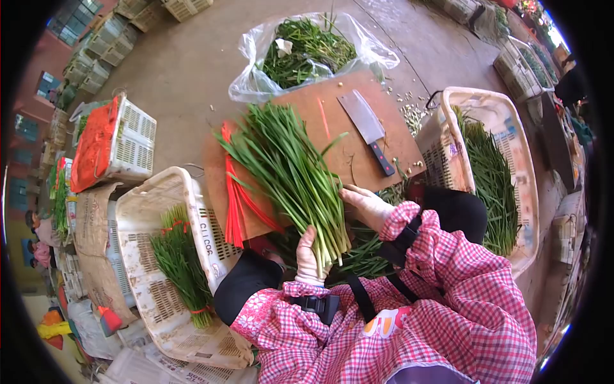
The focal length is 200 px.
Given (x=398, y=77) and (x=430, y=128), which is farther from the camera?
(x=398, y=77)

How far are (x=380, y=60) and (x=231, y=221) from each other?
741 mm

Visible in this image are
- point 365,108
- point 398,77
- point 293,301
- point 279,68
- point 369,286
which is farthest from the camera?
point 398,77

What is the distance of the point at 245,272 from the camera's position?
1.573 ft

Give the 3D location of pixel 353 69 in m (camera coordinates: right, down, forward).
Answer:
(0.183, -0.410, 0.577)

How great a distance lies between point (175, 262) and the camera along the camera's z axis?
68.0 cm

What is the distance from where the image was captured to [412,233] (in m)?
0.309

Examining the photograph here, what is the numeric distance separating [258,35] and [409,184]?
882 mm

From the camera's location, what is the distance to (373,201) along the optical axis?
35.1 cm

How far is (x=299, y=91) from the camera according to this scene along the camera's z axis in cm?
54.6

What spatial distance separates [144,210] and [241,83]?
64.3 centimetres

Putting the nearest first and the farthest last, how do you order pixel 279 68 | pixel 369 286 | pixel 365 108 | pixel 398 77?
pixel 369 286 → pixel 365 108 → pixel 279 68 → pixel 398 77

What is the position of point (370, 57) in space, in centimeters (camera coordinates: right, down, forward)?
(24.9, -46.3, 55.5)

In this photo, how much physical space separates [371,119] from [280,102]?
26.7 centimetres

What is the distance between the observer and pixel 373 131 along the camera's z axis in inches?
19.49

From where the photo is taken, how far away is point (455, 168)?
0.459m

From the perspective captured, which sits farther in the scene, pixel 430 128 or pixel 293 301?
pixel 430 128

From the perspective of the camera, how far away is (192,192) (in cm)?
49.4

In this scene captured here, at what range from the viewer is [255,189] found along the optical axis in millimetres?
517

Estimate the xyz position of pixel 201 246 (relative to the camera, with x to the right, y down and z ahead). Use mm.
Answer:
(-266, 158, 465)

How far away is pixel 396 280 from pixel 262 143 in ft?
1.654

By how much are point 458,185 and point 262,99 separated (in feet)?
2.267

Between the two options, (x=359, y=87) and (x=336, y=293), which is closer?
(x=336, y=293)
